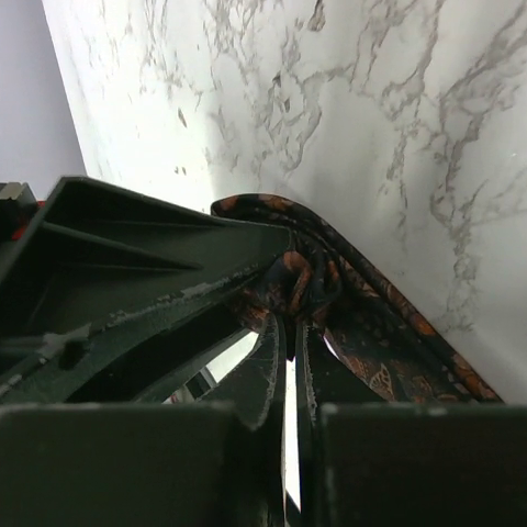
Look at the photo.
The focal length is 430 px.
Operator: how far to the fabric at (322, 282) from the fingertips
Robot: About 1.9 centimetres.
